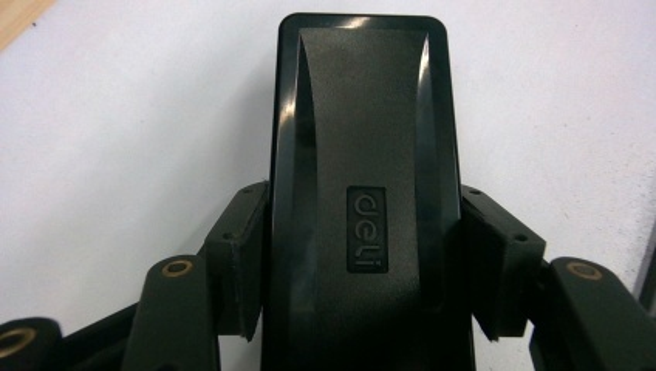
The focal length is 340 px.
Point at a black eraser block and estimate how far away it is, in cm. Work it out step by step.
Location: (364, 192)
Edge pixels: (271, 192), (458, 192)
Size in pixels = 458 - 271 = 187 px
Real size ~ 4.4 cm
Distance from the camera = focal length * real size / size in pixels = 340 * 4.4 / 187 = 8.0 cm
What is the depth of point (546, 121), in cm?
12.9
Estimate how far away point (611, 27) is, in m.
0.140
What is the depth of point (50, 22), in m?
0.140
